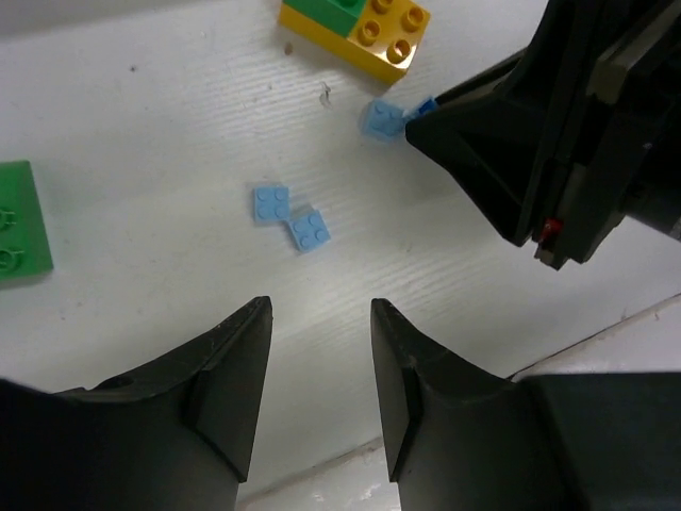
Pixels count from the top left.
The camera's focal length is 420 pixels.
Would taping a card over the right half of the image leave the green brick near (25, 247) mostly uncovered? yes
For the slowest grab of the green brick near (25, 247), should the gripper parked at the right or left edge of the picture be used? right
